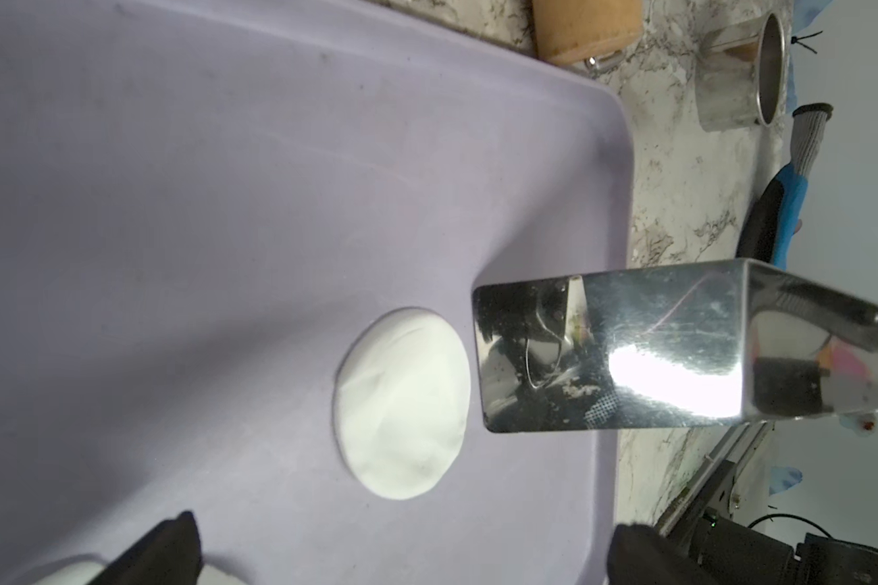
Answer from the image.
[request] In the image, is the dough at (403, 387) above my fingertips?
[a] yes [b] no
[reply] a
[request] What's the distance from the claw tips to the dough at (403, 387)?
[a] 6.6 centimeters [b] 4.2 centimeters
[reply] a
